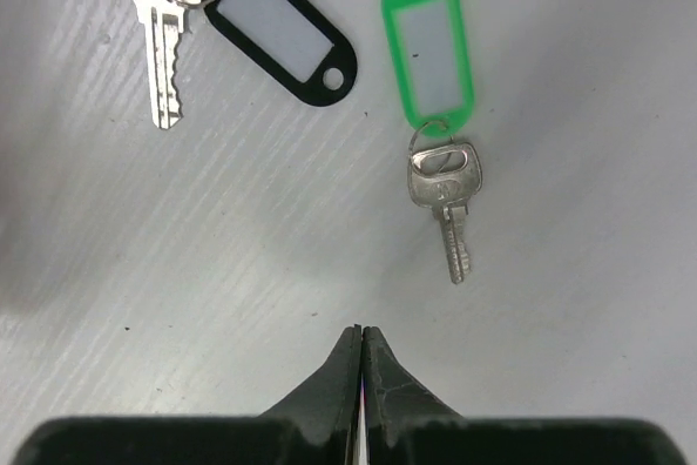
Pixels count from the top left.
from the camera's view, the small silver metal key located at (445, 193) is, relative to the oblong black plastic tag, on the right.
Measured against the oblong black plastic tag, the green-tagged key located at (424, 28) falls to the right in the image.
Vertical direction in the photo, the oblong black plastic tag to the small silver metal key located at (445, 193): down.
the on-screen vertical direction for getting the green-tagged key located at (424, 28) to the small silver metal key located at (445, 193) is down
